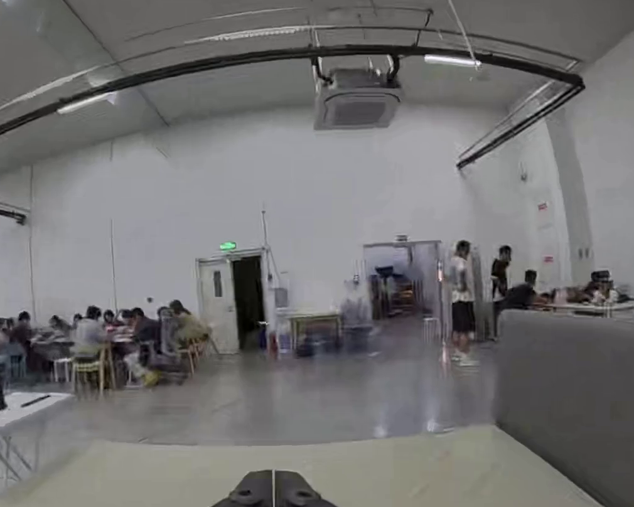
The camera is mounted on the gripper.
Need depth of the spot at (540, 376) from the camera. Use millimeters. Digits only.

1057

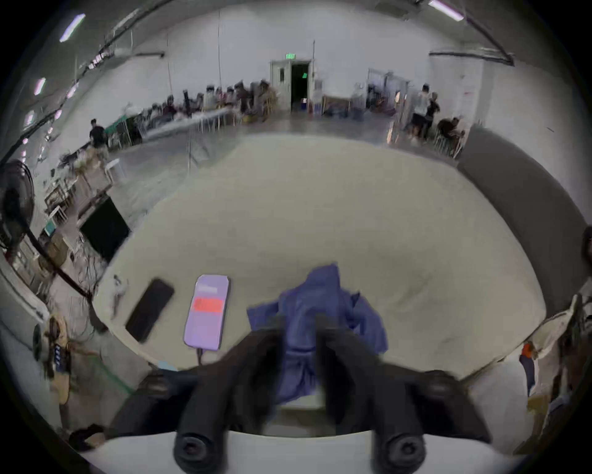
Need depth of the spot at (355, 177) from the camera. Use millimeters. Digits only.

715

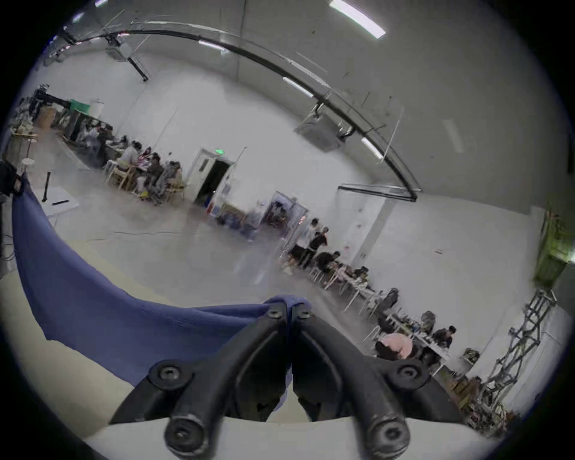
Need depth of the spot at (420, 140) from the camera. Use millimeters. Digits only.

3488

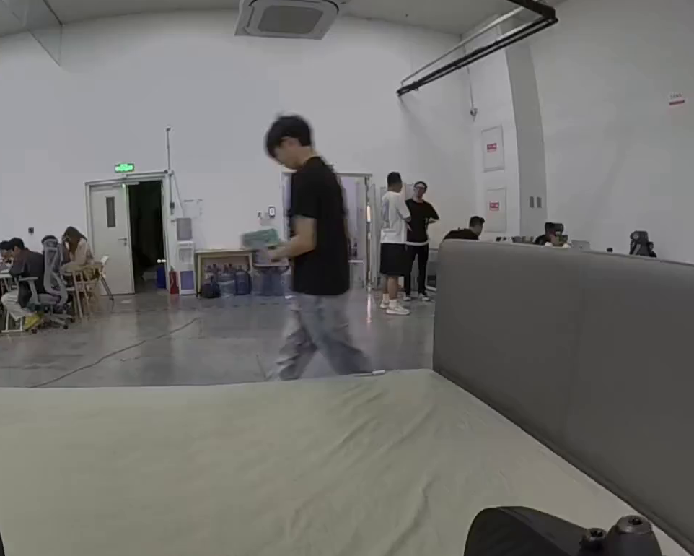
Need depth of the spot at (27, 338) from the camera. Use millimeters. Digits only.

3530

